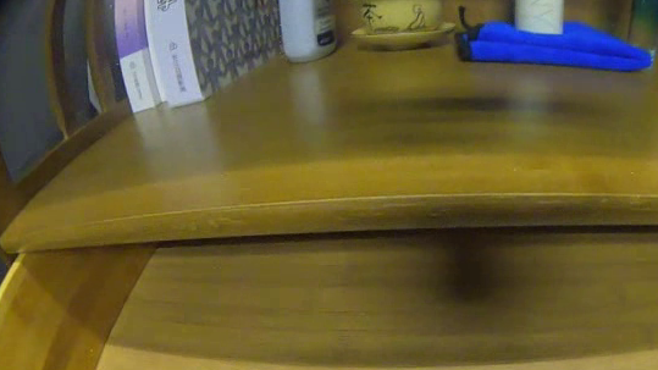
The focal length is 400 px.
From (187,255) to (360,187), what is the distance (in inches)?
8.69

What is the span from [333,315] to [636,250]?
0.198 m

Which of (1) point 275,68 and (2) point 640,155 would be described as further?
(1) point 275,68

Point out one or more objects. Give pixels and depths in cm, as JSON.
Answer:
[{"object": "wooden drawer", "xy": [476, 357], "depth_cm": 16.3}, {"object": "countertop", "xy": [451, 150], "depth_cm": 13.8}]

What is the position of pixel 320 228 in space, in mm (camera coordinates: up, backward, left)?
(-16, -127, 3)

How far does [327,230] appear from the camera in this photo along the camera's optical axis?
4.99 inches

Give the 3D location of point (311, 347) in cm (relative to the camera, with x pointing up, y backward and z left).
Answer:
(-9.4, -19.4, 1.3)

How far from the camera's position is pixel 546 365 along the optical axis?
14.8 centimetres

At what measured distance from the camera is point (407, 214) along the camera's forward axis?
0.118 m

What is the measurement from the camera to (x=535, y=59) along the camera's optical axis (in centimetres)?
23.6

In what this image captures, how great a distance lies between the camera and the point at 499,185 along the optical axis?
0.371 feet

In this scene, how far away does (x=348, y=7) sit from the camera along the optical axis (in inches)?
15.33

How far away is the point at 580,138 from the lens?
134 mm

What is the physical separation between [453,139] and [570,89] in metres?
0.102

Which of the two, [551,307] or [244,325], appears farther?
[244,325]

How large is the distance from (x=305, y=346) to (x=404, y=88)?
16.5 centimetres

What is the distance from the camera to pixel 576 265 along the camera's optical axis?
198 millimetres

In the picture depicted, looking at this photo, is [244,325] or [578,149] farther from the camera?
[244,325]
